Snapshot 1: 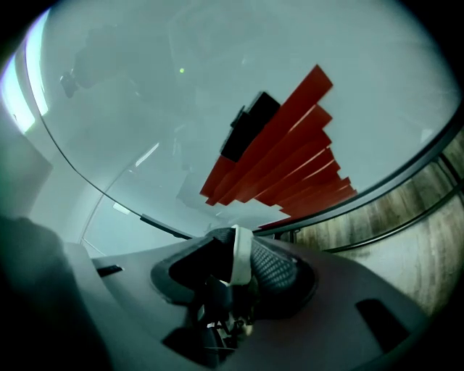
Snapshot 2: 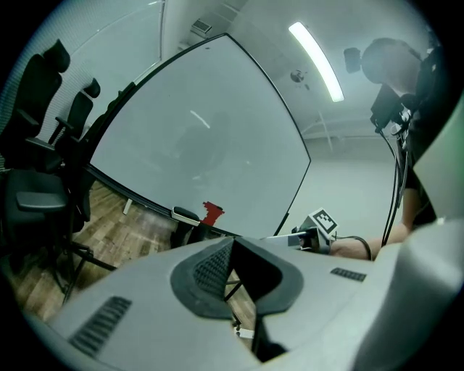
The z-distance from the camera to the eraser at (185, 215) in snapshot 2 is 332mm.
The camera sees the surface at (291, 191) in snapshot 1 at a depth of 64mm.
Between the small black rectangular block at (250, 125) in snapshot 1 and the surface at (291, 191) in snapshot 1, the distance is 48mm.
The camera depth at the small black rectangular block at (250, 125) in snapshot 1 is 39mm.
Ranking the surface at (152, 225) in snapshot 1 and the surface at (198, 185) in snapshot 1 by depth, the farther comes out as the surface at (152, 225) in snapshot 1.
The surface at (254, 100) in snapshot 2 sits 412mm from the camera.
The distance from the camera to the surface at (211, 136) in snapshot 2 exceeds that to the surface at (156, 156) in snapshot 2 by 74mm.
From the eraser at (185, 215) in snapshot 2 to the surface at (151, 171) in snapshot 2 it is 177mm.
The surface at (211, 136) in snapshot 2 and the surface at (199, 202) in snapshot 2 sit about 243mm from each other.
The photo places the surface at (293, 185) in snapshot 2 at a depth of 679mm.
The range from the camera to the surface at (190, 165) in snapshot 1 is 64mm.
